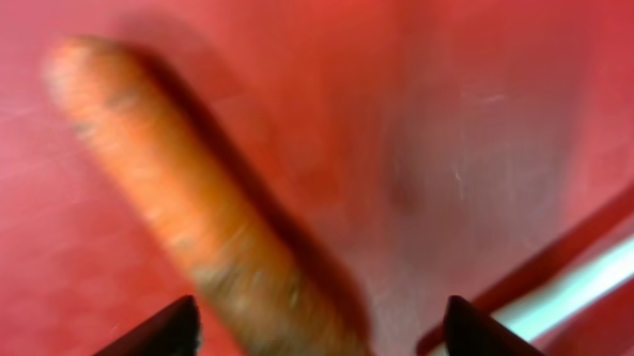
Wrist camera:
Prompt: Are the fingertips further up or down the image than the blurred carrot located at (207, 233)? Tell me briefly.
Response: In the image, the fingertips appear further down.

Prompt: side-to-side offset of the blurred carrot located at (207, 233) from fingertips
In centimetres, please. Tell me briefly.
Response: 2.7 centimetres left to line up with the blurred carrot located at (207, 233).

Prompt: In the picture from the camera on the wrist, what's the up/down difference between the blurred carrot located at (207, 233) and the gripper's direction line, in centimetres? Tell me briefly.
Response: Should be 2.7 centimetres up.

